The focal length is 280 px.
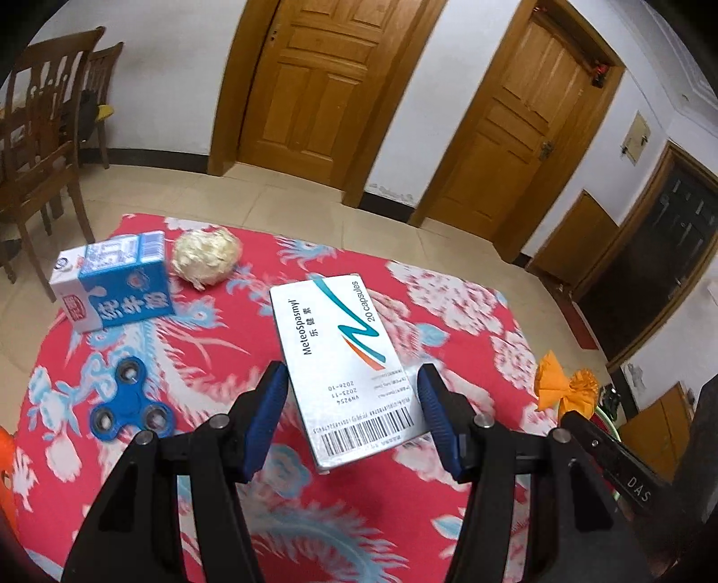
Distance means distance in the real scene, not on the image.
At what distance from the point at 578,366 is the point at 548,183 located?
52.41 inches

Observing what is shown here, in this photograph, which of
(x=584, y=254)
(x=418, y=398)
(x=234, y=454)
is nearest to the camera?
(x=234, y=454)

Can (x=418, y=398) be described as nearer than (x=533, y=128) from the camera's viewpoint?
Yes

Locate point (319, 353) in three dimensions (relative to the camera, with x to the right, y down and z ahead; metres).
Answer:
(-0.015, 0.024, 0.116)

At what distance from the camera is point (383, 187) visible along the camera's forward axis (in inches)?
62.25

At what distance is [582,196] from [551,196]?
1.049ft

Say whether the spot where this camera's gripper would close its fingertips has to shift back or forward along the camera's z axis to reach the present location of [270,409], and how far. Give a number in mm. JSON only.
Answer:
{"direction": "back", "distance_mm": 41}

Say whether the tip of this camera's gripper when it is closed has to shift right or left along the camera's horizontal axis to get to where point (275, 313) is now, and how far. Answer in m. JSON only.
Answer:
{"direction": "left", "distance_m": 0.037}

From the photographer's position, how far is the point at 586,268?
194.4 cm

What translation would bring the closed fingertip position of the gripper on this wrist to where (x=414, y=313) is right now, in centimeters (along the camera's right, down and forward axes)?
(6.8, -1.6, 18.0)

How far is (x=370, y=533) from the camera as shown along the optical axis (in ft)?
0.453

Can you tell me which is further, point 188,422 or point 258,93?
point 258,93

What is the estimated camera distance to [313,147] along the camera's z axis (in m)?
1.579

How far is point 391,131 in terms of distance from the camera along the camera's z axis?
1318 mm

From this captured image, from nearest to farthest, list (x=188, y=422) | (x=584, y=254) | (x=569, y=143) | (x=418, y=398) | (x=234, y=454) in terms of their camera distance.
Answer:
(x=234, y=454) < (x=418, y=398) < (x=188, y=422) < (x=569, y=143) < (x=584, y=254)

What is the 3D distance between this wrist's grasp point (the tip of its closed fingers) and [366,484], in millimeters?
107

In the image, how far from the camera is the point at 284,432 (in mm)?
175

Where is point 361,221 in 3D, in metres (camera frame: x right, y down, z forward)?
(0.035, -0.438, 1.570)

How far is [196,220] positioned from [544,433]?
1419mm

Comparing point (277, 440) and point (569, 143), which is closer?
point (277, 440)

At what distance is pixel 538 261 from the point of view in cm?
196.1

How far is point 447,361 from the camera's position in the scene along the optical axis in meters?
0.274

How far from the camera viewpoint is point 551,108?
1247mm

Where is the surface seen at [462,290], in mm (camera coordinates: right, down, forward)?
(155, -9, 380)

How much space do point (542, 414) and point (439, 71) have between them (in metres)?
1.560

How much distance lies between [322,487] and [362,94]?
176.4 centimetres

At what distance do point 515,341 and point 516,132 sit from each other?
186.8cm
